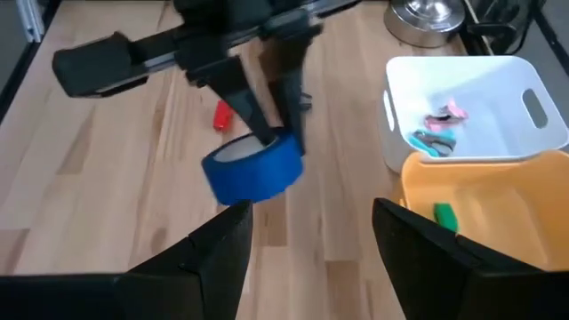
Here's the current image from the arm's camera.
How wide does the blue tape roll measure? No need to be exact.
Close to 0.06 m.
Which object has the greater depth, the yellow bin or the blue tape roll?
The yellow bin sits farther back.
